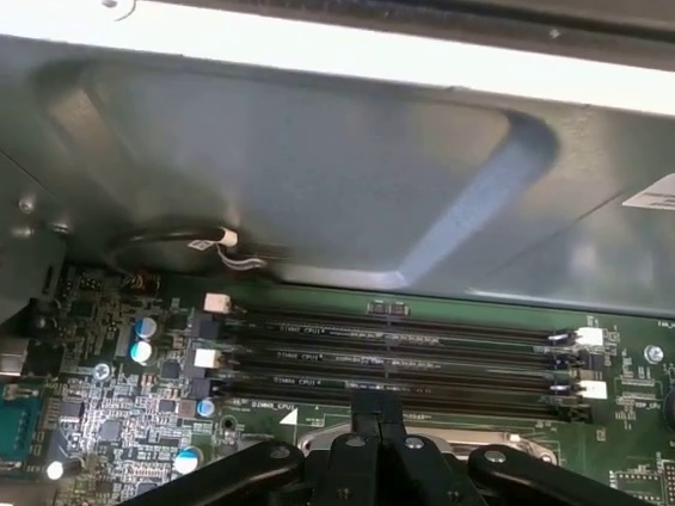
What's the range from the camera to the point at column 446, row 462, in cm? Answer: 10.8 cm.
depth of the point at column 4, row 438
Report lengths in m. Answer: 0.161 m.
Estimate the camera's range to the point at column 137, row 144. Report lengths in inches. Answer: 3.9 in.
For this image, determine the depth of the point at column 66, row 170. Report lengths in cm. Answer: 10.9 cm.
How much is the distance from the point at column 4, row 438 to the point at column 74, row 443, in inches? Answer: 0.9 in.
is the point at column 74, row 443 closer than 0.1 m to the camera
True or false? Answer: False.
